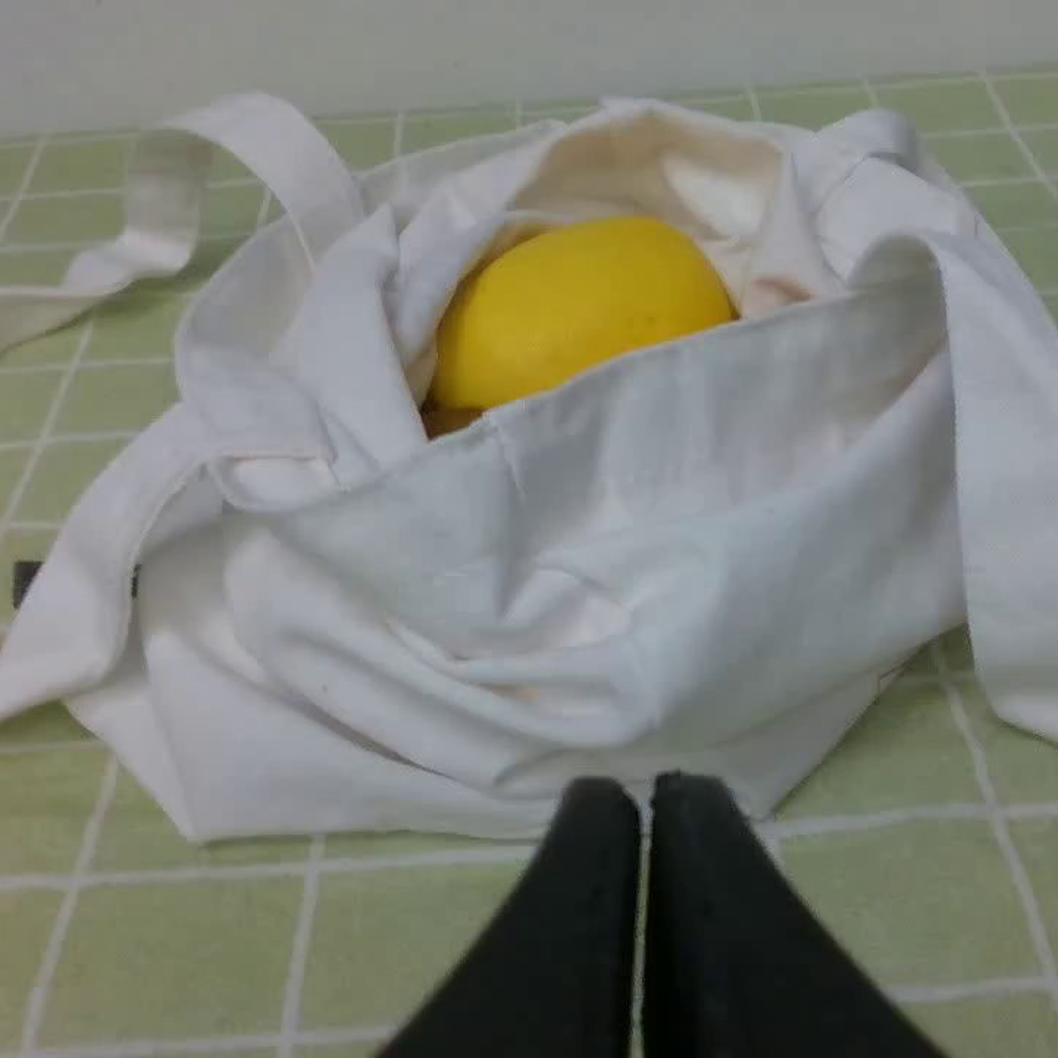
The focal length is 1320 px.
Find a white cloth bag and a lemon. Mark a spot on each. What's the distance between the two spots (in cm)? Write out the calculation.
White cloth bag: at (619, 585), depth ≈ 23.9 cm
Lemon: at (600, 288), depth ≈ 32.9 cm
Difference in the image plane ≈ 7.1 cm
Depth difference = 32.9 - 23.9 = 9.0 cm
Total distance = √(difference in the image plane² + depth difference²) = √(7.1² + 9.0²) = 11.5 cm
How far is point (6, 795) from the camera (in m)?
0.29
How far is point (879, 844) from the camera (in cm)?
27.7
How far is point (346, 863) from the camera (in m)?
0.28
